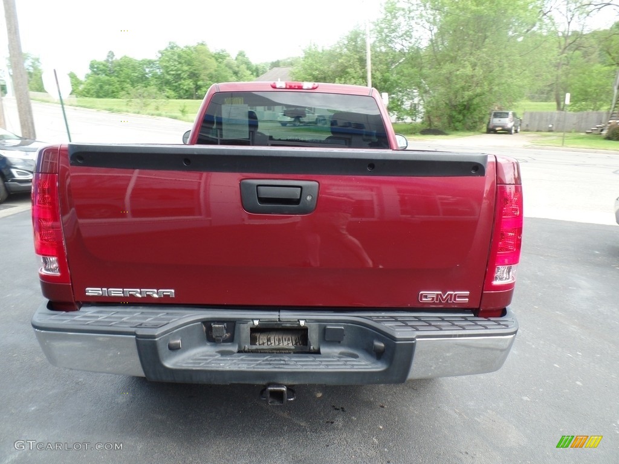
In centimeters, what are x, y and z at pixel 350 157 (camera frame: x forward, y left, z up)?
(209, -19, 33)

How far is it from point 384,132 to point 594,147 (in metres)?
25.0

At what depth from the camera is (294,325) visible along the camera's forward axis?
2.25 m

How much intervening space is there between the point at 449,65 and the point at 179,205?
113 feet

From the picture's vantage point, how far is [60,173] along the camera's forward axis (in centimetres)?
212

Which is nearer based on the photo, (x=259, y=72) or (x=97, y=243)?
(x=97, y=243)

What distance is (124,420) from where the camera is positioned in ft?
8.98

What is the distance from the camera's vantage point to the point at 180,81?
40656 millimetres

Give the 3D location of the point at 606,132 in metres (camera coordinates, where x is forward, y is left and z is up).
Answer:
(29.42, -18.82, 6.30)

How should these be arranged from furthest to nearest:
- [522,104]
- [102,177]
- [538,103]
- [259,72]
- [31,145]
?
[259,72] > [538,103] > [522,104] > [31,145] > [102,177]

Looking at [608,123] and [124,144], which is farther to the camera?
[608,123]

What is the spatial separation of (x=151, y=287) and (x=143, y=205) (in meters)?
0.41

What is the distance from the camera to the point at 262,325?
225cm

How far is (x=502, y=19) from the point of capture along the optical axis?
1236 inches

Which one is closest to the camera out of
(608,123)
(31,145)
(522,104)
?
(31,145)

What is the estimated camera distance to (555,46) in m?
34.1

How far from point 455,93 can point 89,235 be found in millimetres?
35816

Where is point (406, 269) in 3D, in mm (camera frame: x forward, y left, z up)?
(2227, -465, -178)

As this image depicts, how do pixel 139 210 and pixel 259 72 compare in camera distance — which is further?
pixel 259 72

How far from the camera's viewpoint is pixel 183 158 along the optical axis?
6.84ft

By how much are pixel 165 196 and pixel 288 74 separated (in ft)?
168

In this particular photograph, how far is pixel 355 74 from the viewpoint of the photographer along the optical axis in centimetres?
3569

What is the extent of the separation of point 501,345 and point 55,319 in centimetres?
213
